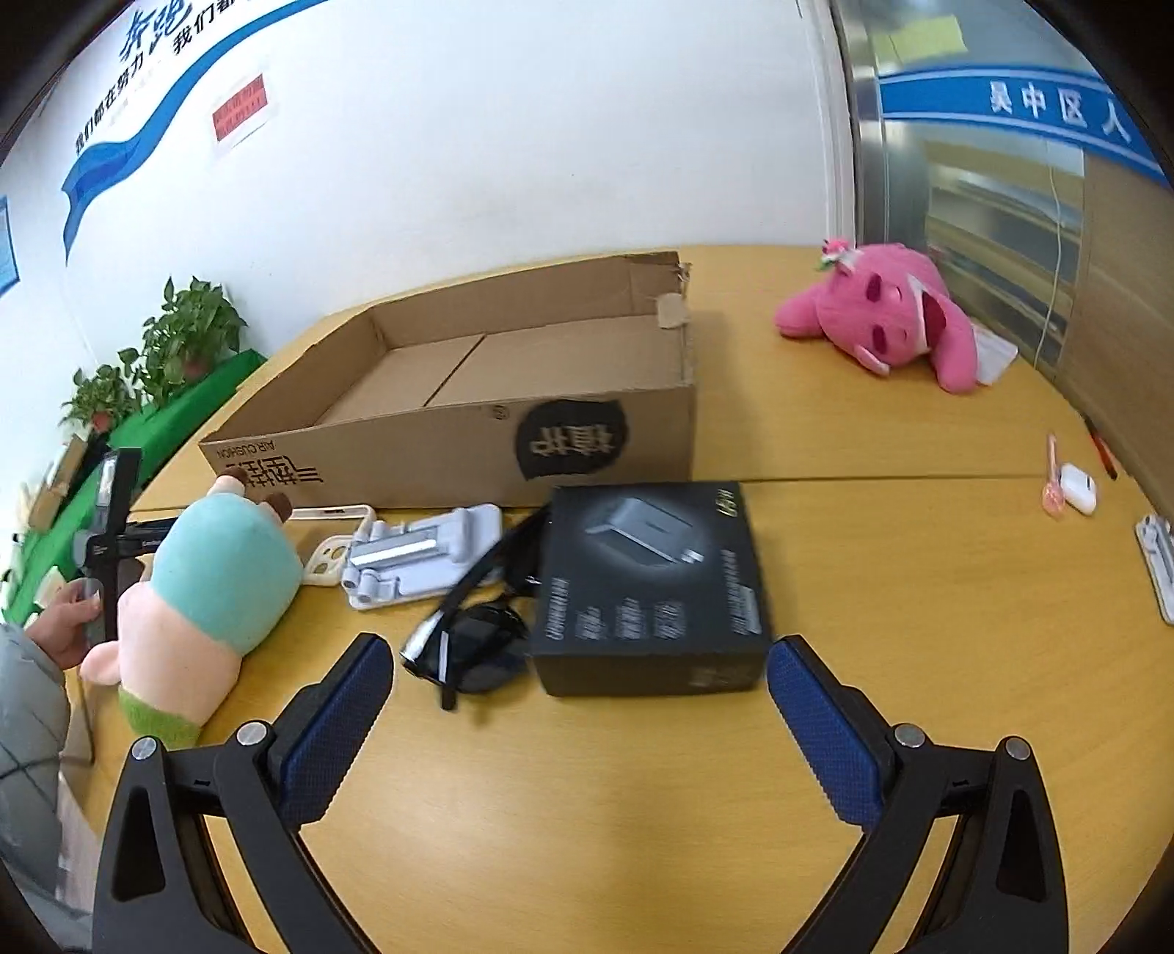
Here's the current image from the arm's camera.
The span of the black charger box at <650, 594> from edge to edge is 96 mm.
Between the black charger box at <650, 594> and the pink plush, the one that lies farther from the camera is the pink plush.
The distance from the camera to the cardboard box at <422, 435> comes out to 265 mm.
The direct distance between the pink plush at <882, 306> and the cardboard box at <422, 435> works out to 402 mm.
